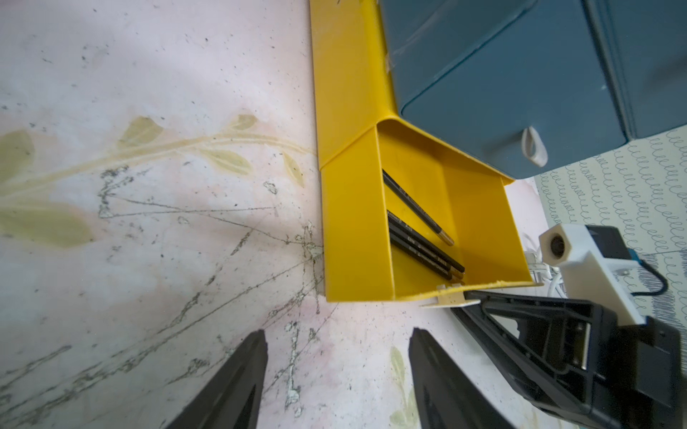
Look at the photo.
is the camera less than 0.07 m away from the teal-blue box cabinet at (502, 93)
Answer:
No.
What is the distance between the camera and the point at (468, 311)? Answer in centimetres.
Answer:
Approx. 18.9 cm.
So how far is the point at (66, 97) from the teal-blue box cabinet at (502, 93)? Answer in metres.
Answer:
Approx. 0.206 m.
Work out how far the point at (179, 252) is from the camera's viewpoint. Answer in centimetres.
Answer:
Approx. 11.9 cm.
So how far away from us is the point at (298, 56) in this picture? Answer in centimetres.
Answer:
Approx. 21.2 cm.
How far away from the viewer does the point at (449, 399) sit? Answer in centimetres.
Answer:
Approx. 6.5 cm.
